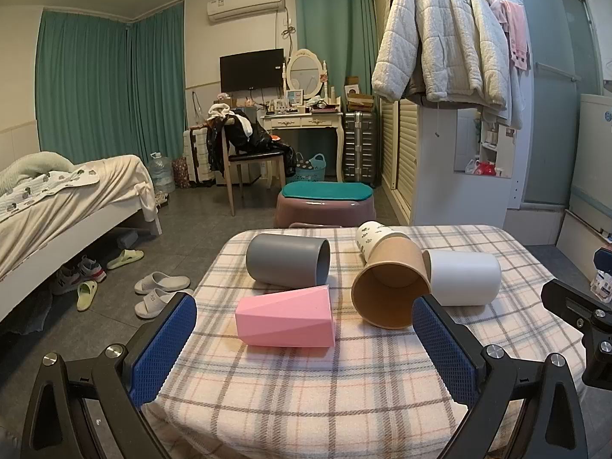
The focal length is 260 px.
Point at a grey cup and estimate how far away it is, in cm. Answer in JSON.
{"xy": [286, 260], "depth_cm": 32.3}
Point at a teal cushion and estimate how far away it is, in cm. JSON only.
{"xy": [300, 189], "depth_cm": 90.1}
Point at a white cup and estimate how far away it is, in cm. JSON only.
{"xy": [371, 233], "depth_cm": 36.3}
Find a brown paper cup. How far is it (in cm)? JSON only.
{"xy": [385, 289], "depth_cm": 32.5}
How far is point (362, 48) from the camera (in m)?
2.227
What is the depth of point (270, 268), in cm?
33.0
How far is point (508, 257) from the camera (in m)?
0.363
